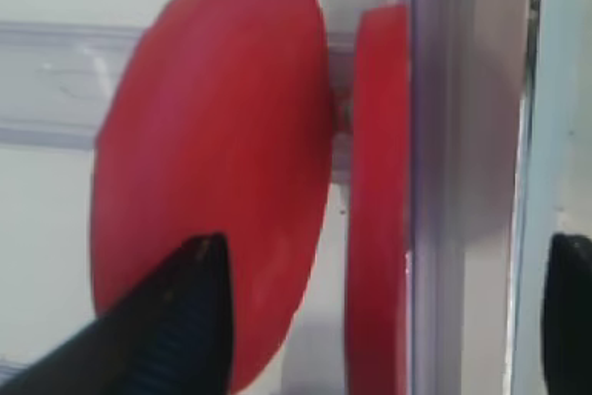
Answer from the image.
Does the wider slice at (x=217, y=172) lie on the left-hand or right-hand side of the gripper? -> left
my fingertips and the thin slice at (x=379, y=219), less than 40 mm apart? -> yes
